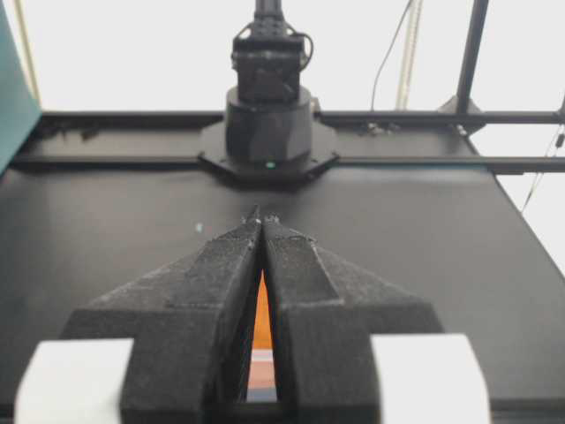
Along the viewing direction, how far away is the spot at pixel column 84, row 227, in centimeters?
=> 61.7 centimeters.
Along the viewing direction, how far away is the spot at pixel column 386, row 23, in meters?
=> 1.080 meters.
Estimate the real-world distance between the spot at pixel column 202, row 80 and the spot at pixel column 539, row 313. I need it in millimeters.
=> 837 millimeters.
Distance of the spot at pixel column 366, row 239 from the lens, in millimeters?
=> 601 millimeters.
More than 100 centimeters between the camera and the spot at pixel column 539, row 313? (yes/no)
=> No.
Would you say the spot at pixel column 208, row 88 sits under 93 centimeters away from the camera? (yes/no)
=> No.
